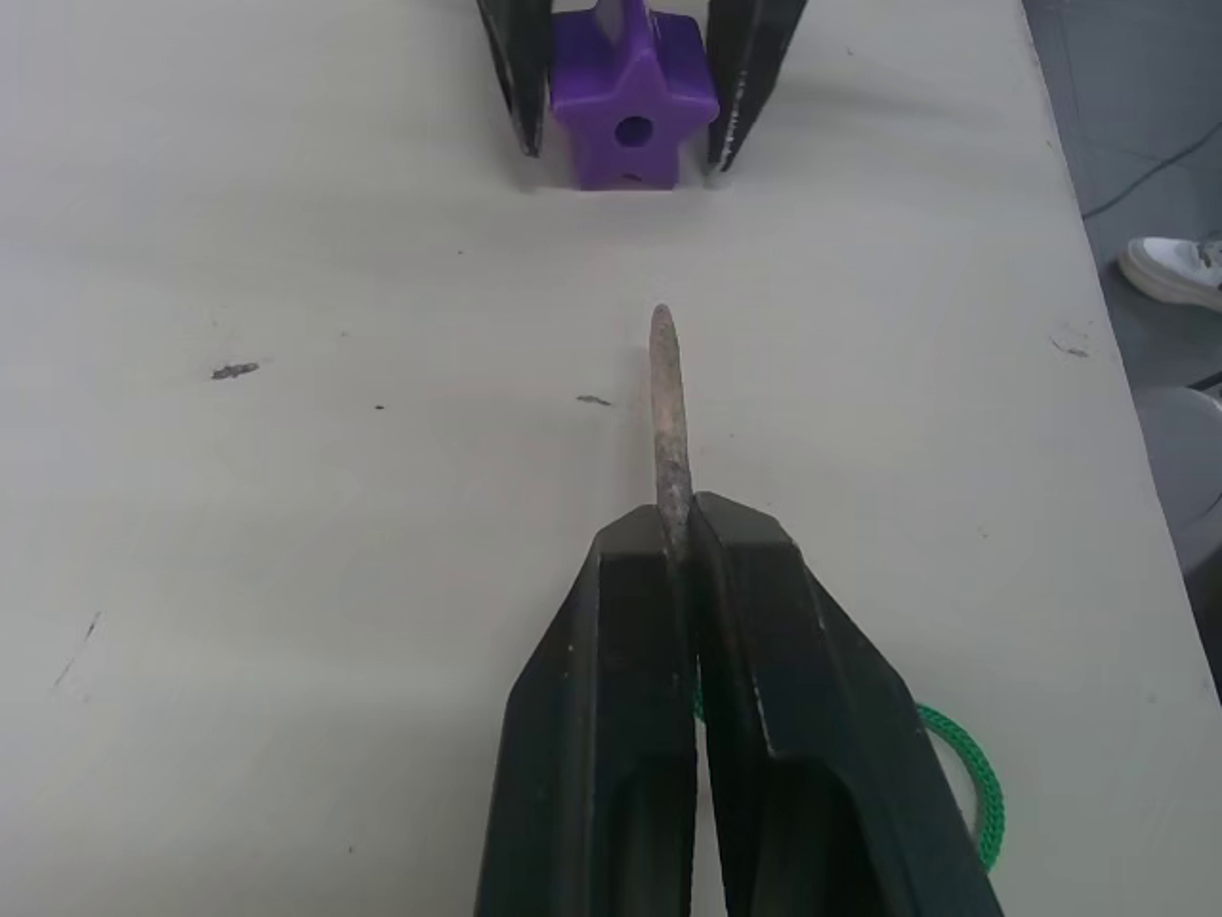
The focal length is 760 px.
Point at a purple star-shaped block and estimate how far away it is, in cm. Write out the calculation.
Location: (634, 94)
Endpoints: (552, 94), (715, 94)
Size in the image = 715 - 552 = 163 px
Physical size ≈ 3.0 cm
Distance = focal length × physical size / size in the image = 760 × 3.0 / 163 = 14.0 cm
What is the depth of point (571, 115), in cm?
13.8
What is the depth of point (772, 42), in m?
0.142
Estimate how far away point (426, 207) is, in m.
0.148
